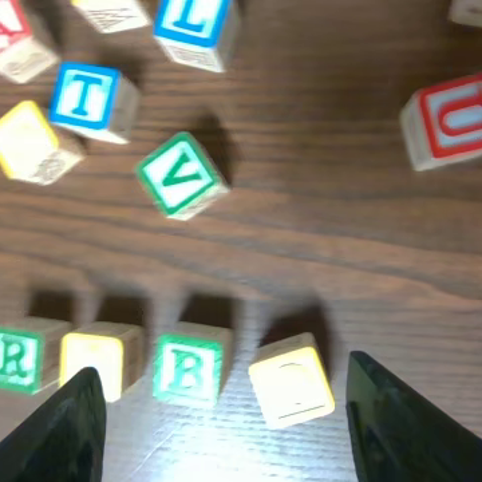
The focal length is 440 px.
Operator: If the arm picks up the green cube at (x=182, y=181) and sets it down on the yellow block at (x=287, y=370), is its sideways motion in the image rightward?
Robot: yes
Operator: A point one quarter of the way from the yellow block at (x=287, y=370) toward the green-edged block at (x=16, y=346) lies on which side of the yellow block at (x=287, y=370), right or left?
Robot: left
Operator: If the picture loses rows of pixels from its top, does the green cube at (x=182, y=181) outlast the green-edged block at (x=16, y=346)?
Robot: no
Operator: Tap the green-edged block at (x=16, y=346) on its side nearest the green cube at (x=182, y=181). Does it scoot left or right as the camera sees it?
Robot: left
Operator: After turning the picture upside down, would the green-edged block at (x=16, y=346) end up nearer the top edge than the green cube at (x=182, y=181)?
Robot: yes
